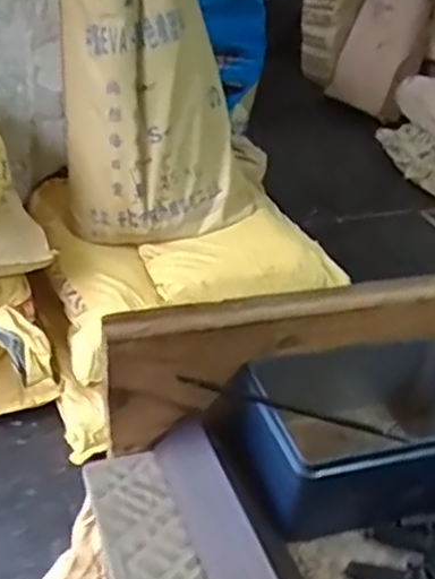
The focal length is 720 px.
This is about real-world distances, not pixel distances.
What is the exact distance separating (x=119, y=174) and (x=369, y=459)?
1357mm

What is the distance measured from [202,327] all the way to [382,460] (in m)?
0.127

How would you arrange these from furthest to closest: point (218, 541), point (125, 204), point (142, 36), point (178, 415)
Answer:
point (125, 204) → point (142, 36) → point (178, 415) → point (218, 541)

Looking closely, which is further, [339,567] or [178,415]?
[178,415]

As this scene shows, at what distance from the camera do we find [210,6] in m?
2.111

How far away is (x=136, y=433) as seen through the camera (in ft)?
1.516

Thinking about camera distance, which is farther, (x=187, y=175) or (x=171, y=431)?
(x=187, y=175)

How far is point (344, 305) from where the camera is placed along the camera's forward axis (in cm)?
45.6

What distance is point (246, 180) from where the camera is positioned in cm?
208.2

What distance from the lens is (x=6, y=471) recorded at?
1.584 m

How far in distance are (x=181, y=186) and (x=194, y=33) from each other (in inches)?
13.44

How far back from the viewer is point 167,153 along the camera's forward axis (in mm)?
1669

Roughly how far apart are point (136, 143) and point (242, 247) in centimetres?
36.1

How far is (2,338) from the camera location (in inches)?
61.15

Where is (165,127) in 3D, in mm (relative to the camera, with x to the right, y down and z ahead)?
(-116, -367, 1643)

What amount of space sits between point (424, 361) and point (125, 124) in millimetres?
1219

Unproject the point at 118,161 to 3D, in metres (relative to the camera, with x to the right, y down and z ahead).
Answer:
(-0.223, -0.290, 1.638)

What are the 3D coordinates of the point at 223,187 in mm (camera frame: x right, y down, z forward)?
(15, -248, 1760)

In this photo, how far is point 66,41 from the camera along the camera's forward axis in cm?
155.5

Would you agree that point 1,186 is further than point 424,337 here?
Yes

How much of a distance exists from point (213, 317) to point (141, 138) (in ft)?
4.108

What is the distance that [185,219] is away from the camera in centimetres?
175.7

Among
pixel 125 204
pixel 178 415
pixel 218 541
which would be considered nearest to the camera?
pixel 218 541
